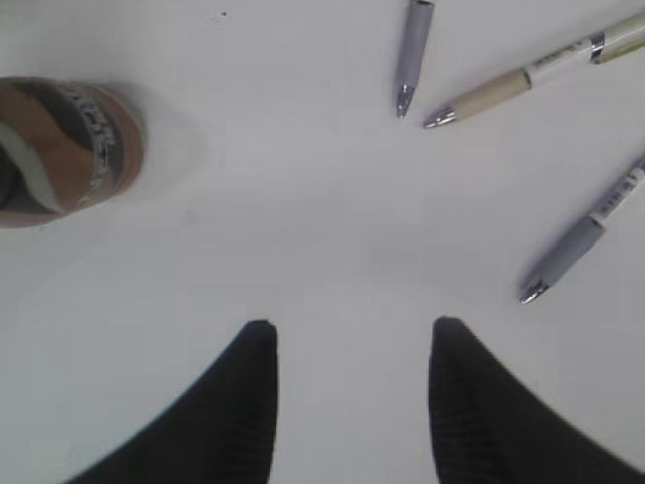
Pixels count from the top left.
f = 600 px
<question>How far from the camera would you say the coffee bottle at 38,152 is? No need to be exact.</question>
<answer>0.21 m</answer>
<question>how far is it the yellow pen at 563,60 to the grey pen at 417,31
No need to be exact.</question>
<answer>0.07 m</answer>
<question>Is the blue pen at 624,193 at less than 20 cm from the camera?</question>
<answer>nope</answer>
